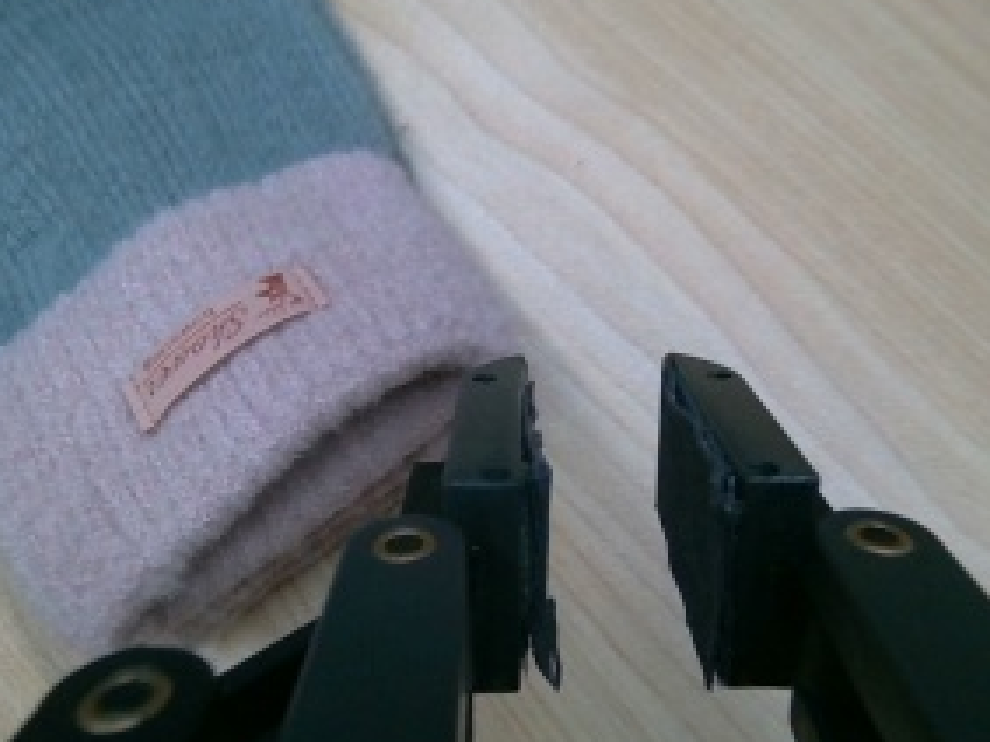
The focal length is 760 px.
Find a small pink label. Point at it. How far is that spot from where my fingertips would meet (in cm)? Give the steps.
Where the fingertips would meet: at (590, 411), depth: about 11.2 cm
Small pink label: at (281, 295), depth: about 11.3 cm
Ahead = object depth - fingertip depth = 11.3 - 11.2 = 0.1 cm
Right of the fingertips: about -4.6 cm
Down from the fingertips: about -1.7 cm
Straight-line distance = sqrt(ahead^2 + right^2 + down^2) = sqrt(0.1^2 + (-4.6)^2 + (-1.7)^2) = 4.9 cm
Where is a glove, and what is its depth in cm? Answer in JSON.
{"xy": [141, 260], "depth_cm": 11.8}
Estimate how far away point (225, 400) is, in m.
0.106
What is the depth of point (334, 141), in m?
0.158
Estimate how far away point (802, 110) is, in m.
0.184
